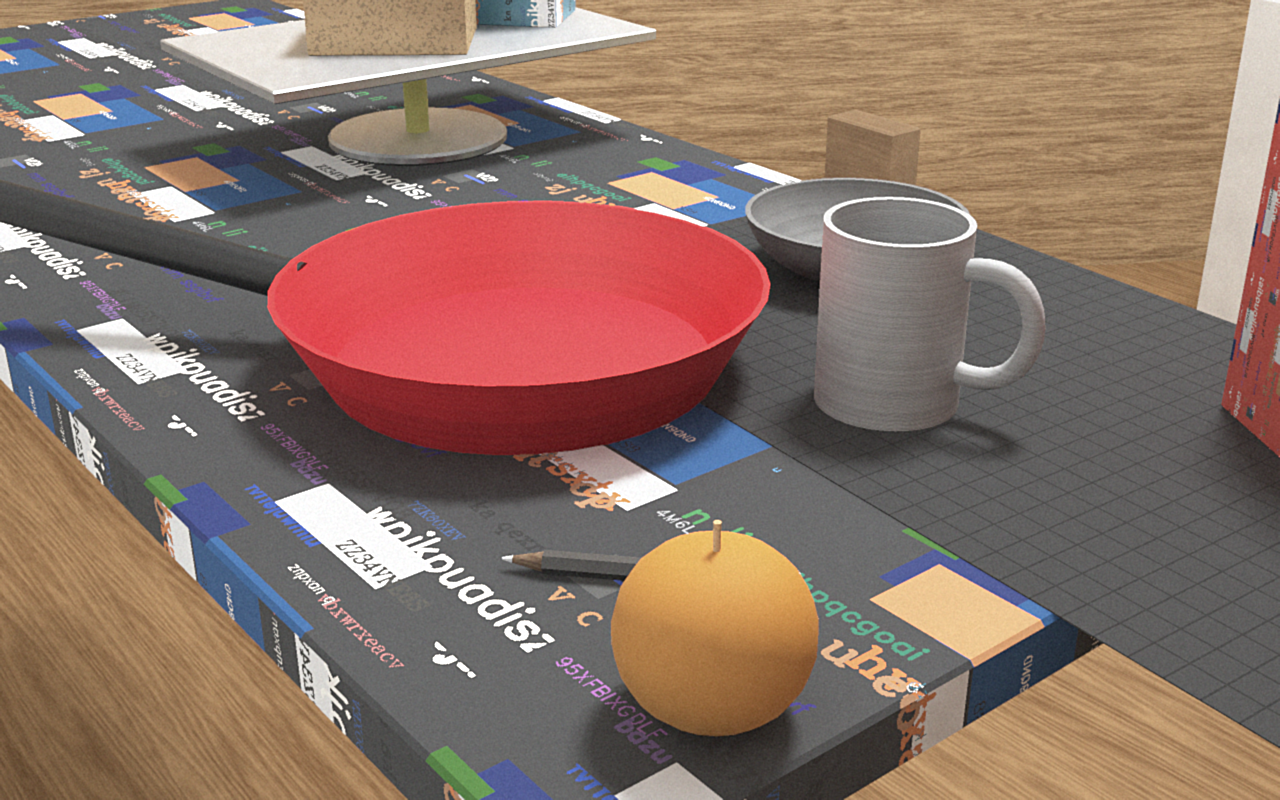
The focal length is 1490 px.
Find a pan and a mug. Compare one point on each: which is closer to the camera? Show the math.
Pan: pixel (477, 313), depth ≈ 78.7 cm
Mug: pixel (907, 314), depth ≈ 64.8 cm
Depths: 64.8 < 78.7
Closer: mug
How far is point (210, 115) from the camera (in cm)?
116.2
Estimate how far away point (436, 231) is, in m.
0.811
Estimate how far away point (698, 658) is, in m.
0.447
